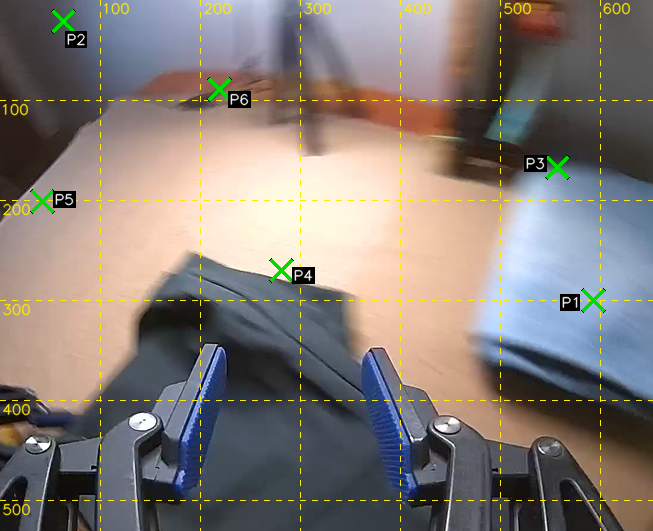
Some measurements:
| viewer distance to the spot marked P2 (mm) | 606 |
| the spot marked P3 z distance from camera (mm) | 317 |
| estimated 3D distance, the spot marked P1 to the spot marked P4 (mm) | 271 |
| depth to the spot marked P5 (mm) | 475 |
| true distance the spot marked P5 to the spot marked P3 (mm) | 740 |
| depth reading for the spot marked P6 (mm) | 562 |
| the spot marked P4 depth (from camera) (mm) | 331 |
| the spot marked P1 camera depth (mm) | 227 |
